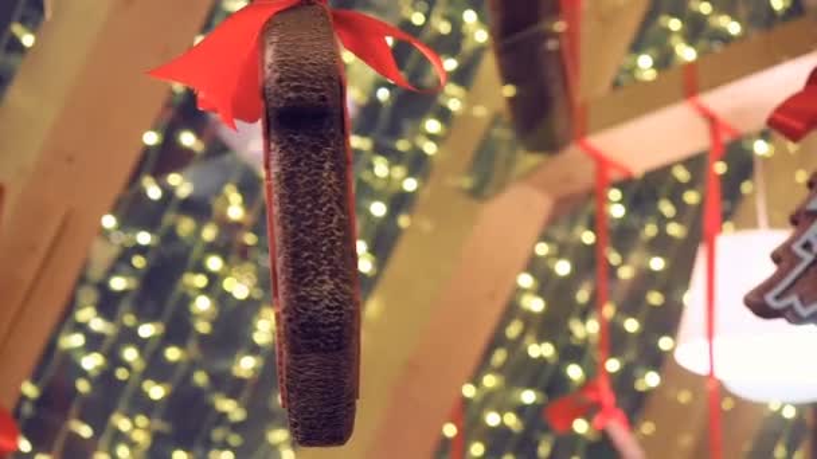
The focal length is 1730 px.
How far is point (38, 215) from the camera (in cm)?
122.6
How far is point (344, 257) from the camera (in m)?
0.723
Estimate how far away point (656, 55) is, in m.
1.744
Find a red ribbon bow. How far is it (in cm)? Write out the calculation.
Position in the image: (585, 405)
Edge pixels: (544, 415), (614, 403)
Apparent size = sqrt((614 - 544)^2 + (415 - 403)^2) = 71 px
Physical size: about 5.7 cm
Distance from the camera = focal length * physical size / apparent size = 1730 * 5.7 / 71 = 138.9 cm
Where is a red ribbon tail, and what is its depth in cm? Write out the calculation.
Position in the image: (378, 48)
Edge pixels: (332, 16), (445, 83)
Apparent size = sqrt((445 - 332)^2 + (83 - 16)^2) = 131 px
Physical size: about 6.3 cm
Distance from the camera = focal length * physical size / apparent size = 1730 * 6.3 / 131 = 83.2 cm
